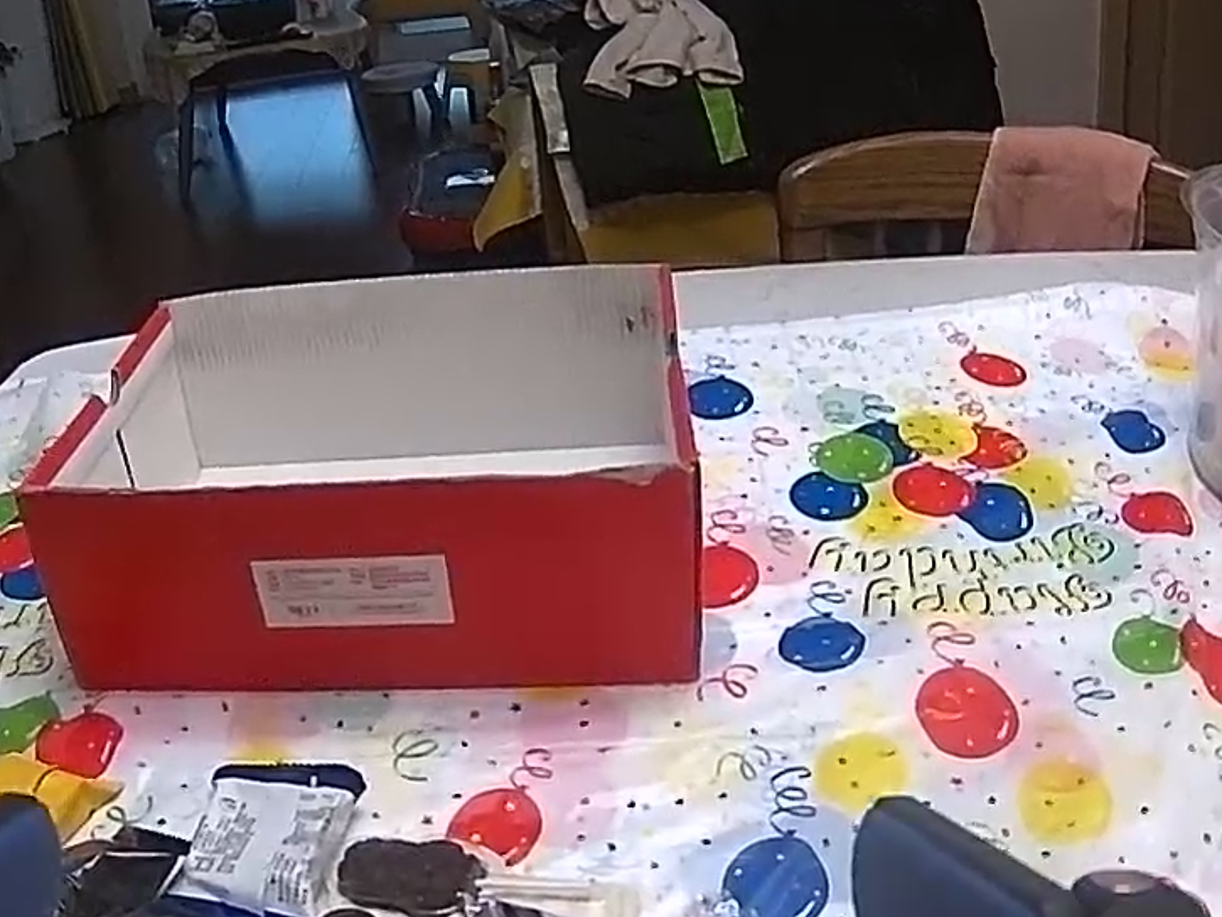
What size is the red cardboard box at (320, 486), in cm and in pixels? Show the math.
Actual span: about 27.7 cm
Edges: (19, 499), (697, 471)
Span in pixels = sqrt((697 - 19)^2 + (499 - 471)^2) = 679 px
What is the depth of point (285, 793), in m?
0.472
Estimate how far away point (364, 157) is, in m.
3.866
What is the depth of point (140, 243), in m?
3.422
